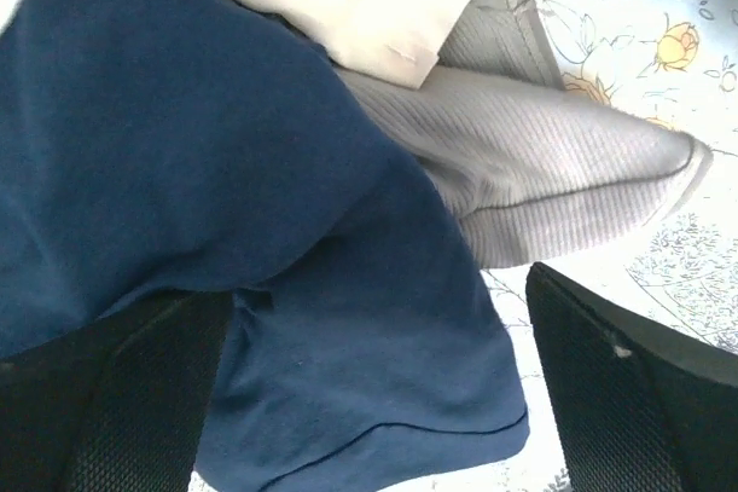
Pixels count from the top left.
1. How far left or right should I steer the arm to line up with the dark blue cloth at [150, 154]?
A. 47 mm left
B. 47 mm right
A
